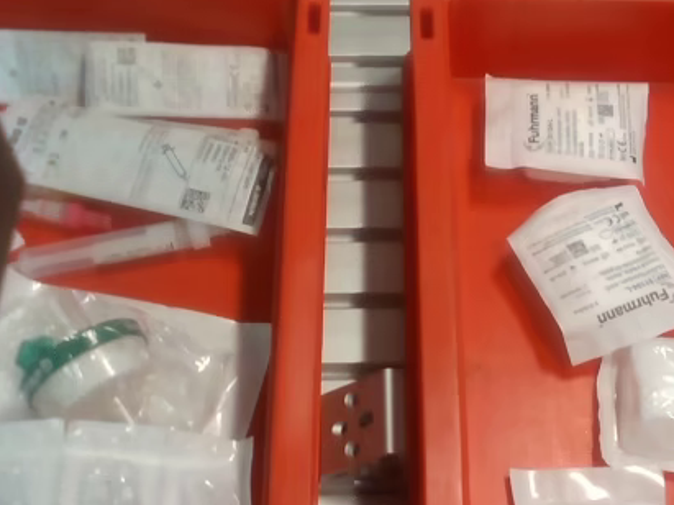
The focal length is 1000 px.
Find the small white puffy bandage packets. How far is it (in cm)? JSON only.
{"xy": [605, 269], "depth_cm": 48.0}
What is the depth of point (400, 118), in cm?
56.2
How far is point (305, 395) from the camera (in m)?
0.395
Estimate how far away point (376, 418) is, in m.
0.436
